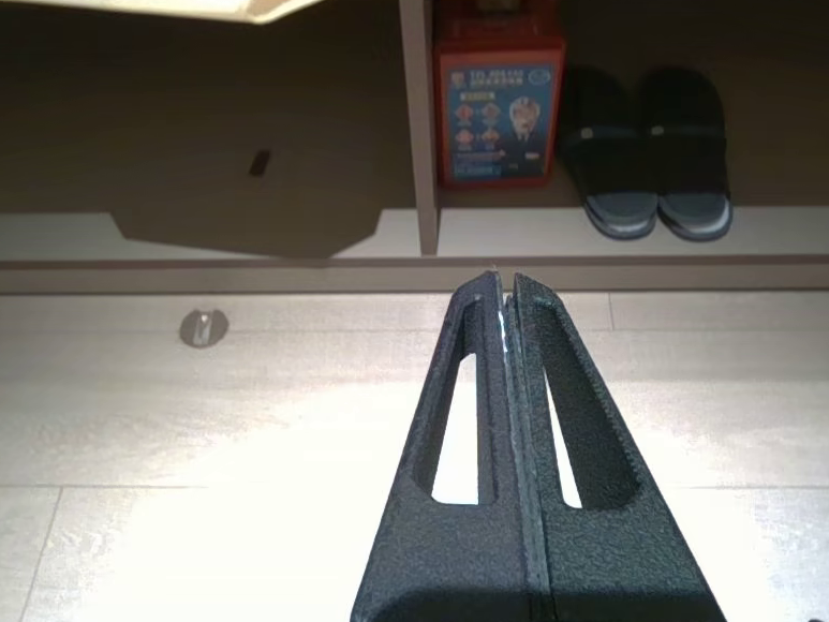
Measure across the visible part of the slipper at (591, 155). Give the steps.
Physical span ≈ 10.3 cm
Edges: (562, 162), (645, 144)
Apparent span = √((645 - 562)² + (162 - 144)²) = 85 px
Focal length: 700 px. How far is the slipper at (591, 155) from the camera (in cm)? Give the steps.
Distance from the camera = focal length × physical span / apparent span = 700 × 10.3 / 85 = 84.8 cm
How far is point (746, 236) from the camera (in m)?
0.820
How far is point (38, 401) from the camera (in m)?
0.804
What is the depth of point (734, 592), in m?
0.676
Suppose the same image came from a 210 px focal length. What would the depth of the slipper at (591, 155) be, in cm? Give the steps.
Distance from the camera = focal length × physical span / apparent span = 210 × 10.3 / 85 = 25.4 cm
